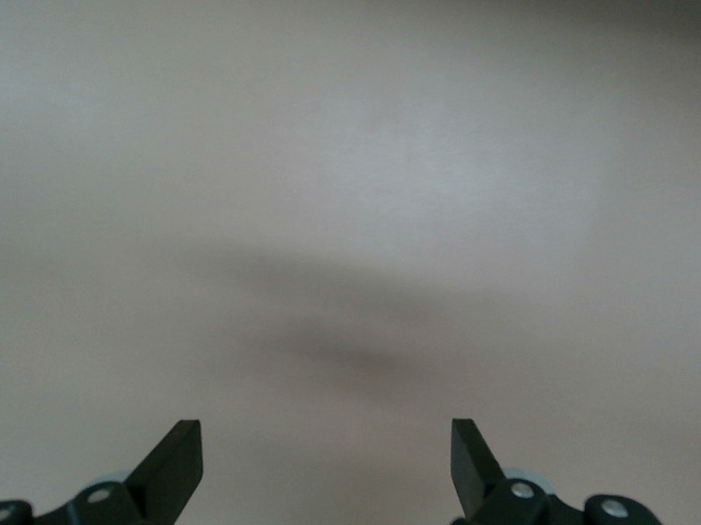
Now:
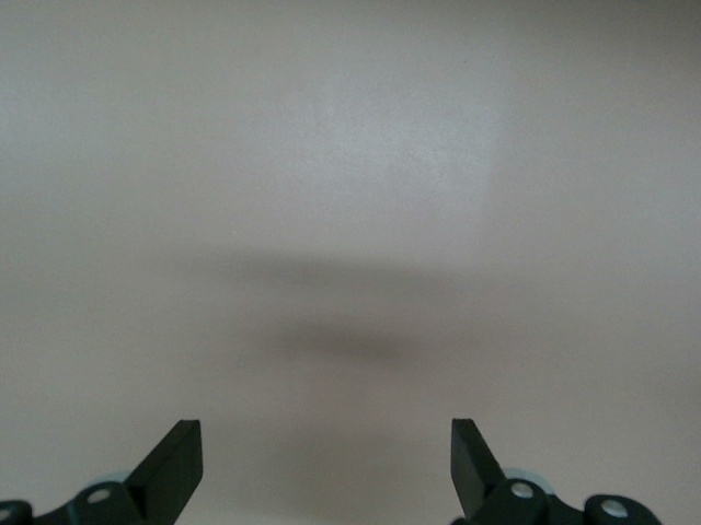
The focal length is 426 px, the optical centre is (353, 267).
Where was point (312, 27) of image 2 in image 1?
[425, 57]
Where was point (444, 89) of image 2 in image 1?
[558, 136]
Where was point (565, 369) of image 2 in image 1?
[653, 453]
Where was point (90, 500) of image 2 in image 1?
on the gripper
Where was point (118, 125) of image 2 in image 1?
[206, 135]
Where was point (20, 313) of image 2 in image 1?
[76, 317]
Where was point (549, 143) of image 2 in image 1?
[667, 207]
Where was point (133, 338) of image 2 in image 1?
[187, 358]
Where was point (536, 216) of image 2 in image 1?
[641, 283]
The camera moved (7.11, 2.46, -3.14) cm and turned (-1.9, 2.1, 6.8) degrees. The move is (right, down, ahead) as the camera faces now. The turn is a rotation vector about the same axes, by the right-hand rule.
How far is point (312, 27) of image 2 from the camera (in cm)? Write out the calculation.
In image 1: (425, 57)
Lens distortion: small
With the camera's turn undone = (425, 57) rotated by (1.9, -2.1, -6.8) degrees = (384, 34)
Disparity in x = 384 - 312 = 72 px
Pixels from centre = 384 - 353 = 31 px
Depth = (focal length * move right - pixels from centre * move ahead) / disparity = (426 * 7.11 - 31 * (-3.14)) / 72 = (3028.86 - (-97.34)) / 72 = 3126.2 / 72 = 43.4 cm
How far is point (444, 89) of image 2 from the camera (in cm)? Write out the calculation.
In image 1: (558, 136)
Lens distortion: small
With the camera's turn undone = (558, 136) rotated by (1.9, -2.1, -6.8) degrees = (524, 100)
Disparity in x = 524 - 444 = 80 px
Pixels from centre = 524 - 353 = 171 px
Depth = (focal length * move right - pixels from centre * move ahead) / disparity = (426 * 7.11 - 171 * (-3.14)) / 80 = (3028.86 - (-536.94)) / 80 = 3565.8 / 80 = 44.6 cm
